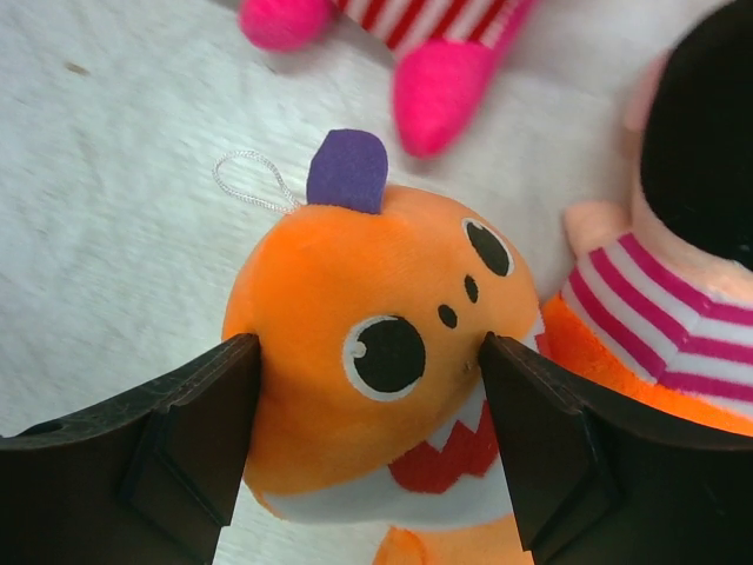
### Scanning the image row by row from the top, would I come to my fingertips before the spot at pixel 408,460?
Yes.

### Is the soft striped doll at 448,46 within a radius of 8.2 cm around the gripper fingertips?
No.

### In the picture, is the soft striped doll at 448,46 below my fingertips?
No.

